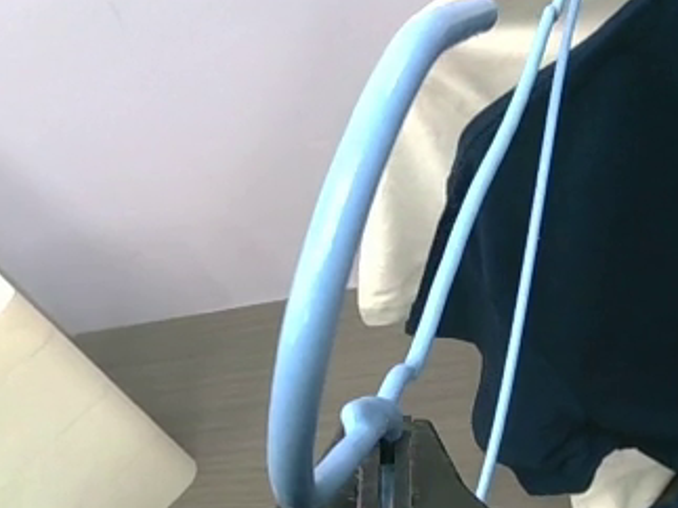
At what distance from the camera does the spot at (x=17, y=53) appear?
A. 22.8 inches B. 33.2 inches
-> B
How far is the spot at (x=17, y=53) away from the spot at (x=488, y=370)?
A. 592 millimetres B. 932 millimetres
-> A
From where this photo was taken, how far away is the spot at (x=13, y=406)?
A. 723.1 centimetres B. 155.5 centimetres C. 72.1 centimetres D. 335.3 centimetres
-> C
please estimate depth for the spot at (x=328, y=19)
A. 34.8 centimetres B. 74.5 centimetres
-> B
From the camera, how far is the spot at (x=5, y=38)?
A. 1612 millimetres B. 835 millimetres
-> B
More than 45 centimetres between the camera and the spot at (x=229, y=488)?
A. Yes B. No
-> A
